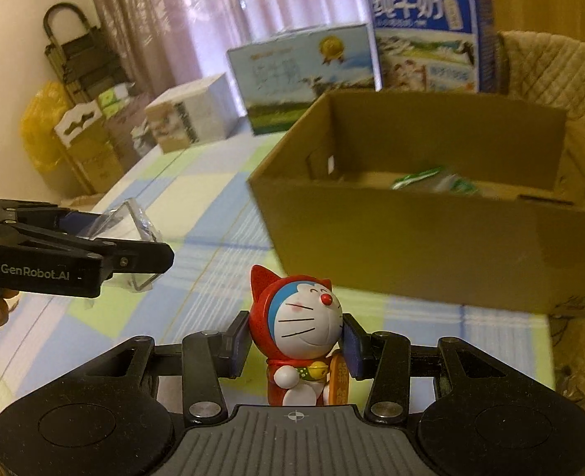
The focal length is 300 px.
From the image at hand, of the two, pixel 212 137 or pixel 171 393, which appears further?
pixel 212 137

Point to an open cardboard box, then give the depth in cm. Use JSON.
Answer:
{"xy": [441, 245], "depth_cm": 21.7}

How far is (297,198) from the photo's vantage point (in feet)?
0.801

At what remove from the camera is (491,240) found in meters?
0.194

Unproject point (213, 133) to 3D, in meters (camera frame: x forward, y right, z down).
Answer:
(0.664, -0.178, -0.236)

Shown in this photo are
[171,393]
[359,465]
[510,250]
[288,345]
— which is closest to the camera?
[359,465]

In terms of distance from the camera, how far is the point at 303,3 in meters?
1.160

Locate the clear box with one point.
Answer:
(124,224)

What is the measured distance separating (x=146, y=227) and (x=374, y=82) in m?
0.496

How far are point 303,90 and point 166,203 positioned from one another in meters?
0.335

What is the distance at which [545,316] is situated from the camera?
0.216m

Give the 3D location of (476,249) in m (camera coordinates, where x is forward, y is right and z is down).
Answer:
(0.205, 0.138, 0.008)

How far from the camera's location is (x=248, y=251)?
385 mm

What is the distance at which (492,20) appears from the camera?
13.86 inches

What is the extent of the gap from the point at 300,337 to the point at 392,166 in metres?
0.364

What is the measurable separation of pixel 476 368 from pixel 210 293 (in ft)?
1.028

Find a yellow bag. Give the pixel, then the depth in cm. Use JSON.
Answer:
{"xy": [44, 133], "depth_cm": 115.7}

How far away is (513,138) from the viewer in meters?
0.308

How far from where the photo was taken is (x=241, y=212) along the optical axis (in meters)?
0.451

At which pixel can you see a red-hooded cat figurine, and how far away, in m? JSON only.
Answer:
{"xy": [300, 332], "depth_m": 0.113}

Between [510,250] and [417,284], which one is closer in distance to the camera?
[510,250]
